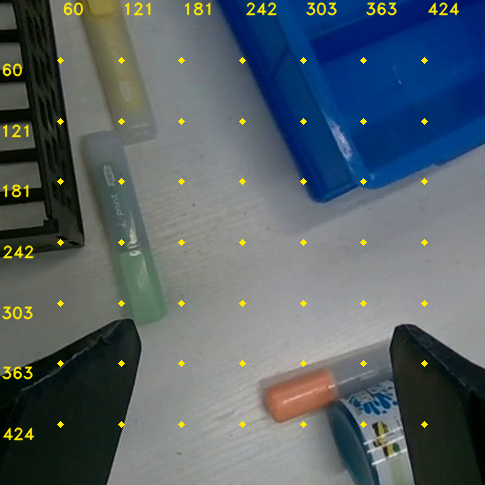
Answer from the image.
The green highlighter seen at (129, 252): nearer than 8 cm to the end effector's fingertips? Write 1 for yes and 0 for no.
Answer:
0
